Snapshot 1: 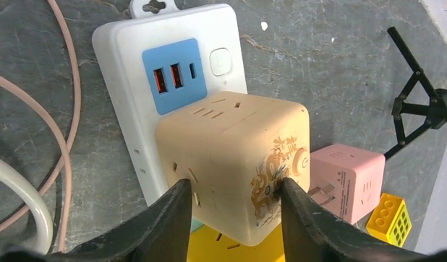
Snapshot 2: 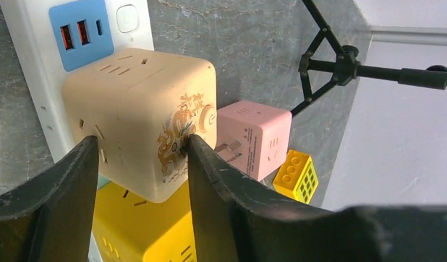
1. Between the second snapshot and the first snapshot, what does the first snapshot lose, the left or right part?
right
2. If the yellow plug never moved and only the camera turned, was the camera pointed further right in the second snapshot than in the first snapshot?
yes
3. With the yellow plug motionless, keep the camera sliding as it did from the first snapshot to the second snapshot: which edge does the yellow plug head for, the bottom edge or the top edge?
the top edge
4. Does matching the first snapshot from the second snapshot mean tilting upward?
yes
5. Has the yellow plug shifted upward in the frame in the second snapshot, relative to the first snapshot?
yes
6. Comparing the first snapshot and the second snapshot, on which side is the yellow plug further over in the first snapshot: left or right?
right
